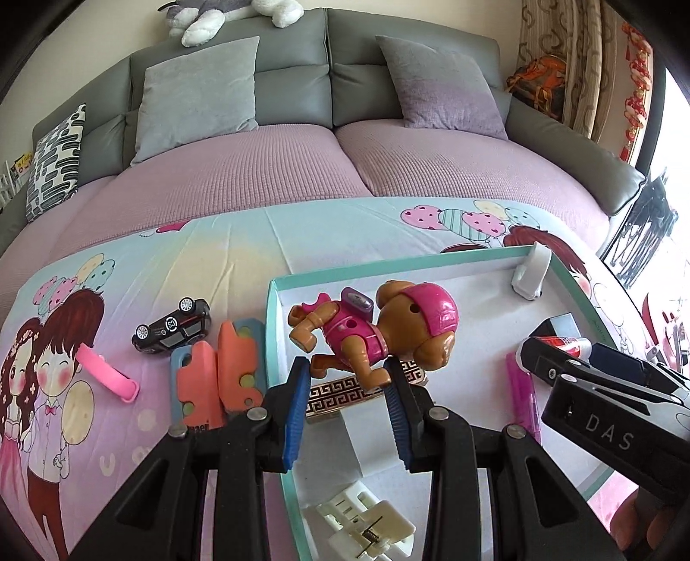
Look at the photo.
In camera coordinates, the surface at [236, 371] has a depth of 16.0 centimeters.
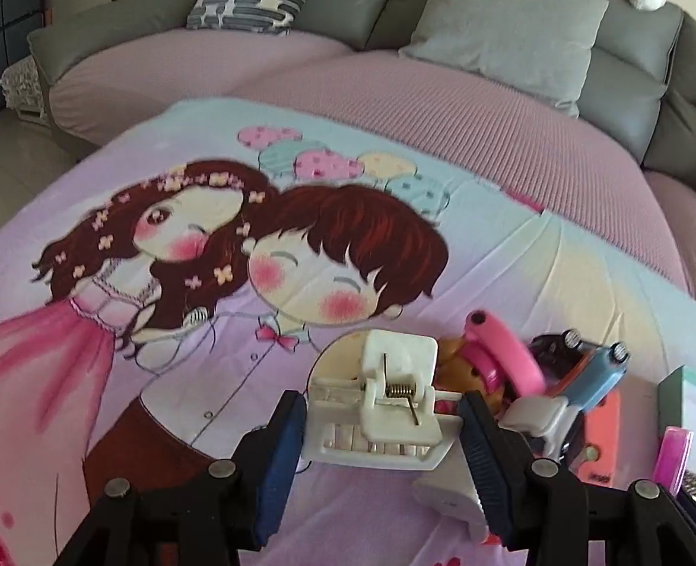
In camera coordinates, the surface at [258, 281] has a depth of 23.6 centimeters.
